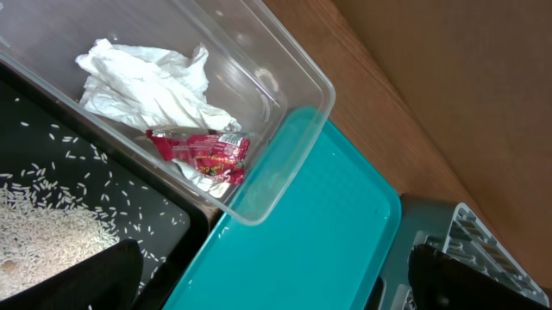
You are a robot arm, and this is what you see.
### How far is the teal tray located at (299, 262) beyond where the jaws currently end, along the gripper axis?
23.2 cm

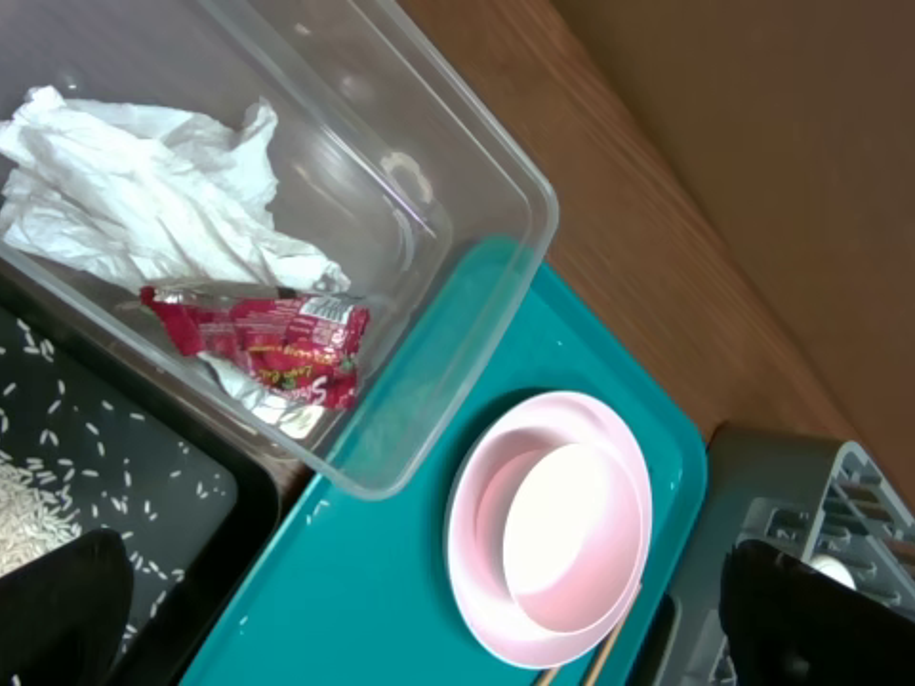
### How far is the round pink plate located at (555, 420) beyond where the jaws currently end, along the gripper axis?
29.7 cm

